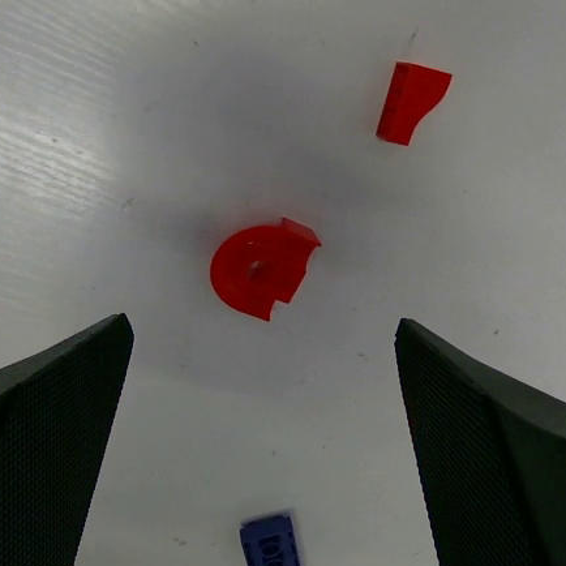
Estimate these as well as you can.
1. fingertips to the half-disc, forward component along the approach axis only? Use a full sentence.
The fingertips would draw even with the half-disc after a forward move of 2.5 in.
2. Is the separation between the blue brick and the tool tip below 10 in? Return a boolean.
true
